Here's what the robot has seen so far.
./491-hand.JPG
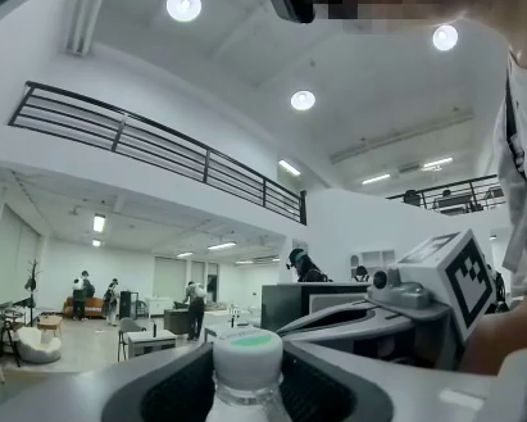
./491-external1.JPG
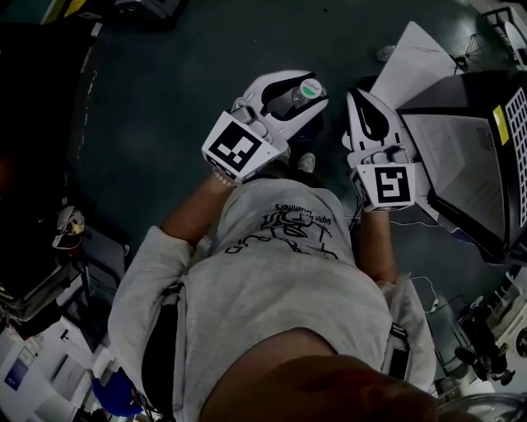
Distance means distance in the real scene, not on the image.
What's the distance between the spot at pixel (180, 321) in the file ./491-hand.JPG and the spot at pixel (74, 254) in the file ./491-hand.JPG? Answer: 12.8 ft
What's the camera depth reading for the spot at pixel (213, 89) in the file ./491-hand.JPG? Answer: 12.5 ft
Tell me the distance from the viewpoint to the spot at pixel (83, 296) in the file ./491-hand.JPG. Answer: 13.8 ft
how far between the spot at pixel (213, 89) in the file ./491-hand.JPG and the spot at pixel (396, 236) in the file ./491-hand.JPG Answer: 15.9 ft
